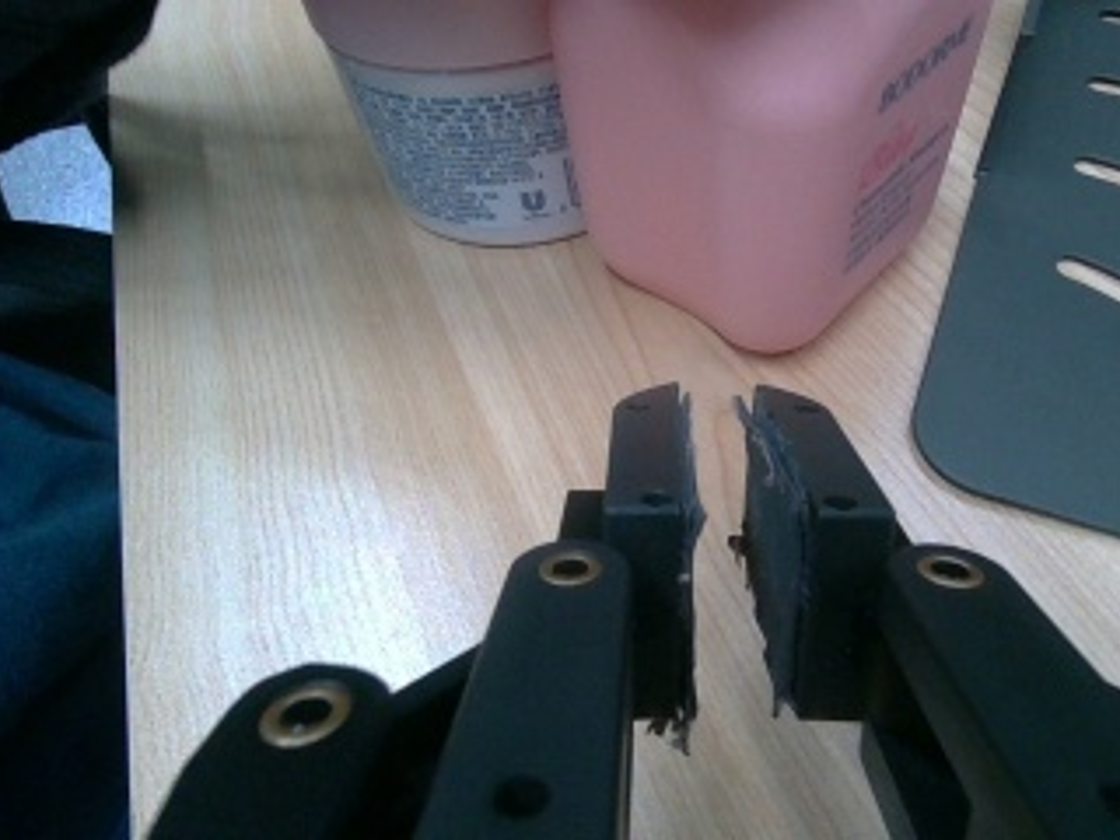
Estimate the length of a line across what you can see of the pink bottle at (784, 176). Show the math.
True span ≈ 8.2 cm
Edges: (579, 176), (939, 176)
Apparent span = 939 − 579 = 360 px
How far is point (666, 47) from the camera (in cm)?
12.8
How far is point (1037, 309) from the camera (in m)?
0.173
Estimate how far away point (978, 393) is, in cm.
16.0
